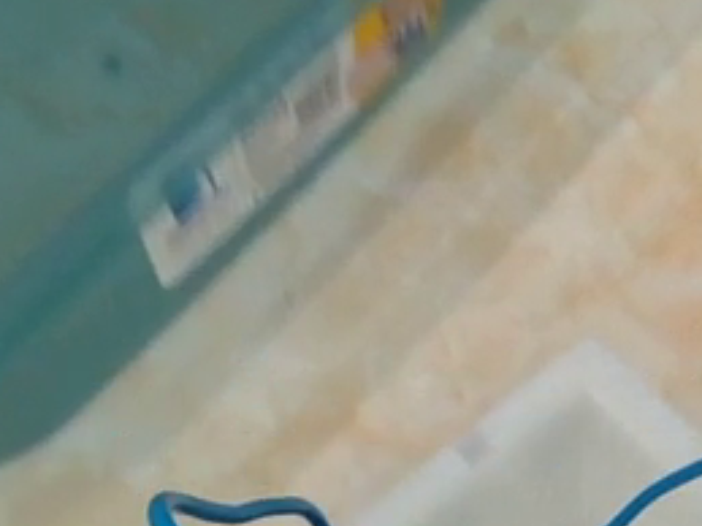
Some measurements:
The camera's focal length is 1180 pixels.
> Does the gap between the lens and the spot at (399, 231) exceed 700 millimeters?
nope
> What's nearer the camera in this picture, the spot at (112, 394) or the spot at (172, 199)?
the spot at (172, 199)
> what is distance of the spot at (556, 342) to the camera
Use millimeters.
336 millimeters
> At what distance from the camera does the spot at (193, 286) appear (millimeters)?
356 millimeters
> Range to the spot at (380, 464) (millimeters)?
324 millimeters
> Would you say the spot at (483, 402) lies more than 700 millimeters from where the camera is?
nope
